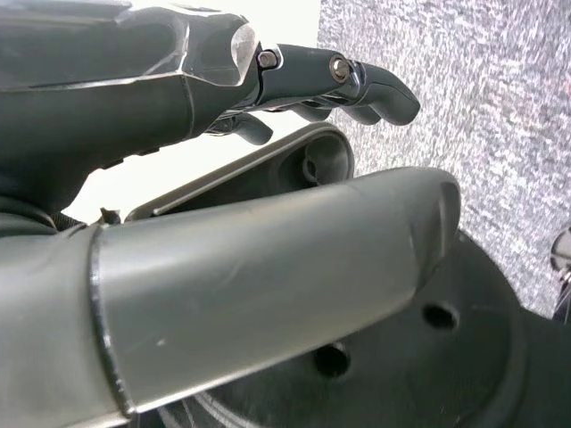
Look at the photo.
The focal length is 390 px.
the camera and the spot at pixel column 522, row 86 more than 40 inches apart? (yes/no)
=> No.
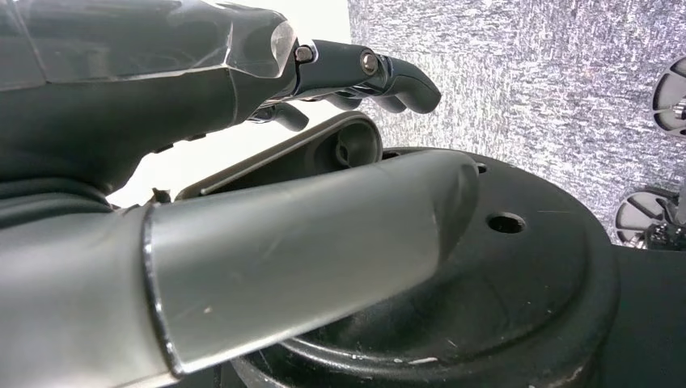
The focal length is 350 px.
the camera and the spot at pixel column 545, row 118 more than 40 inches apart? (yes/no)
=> No.
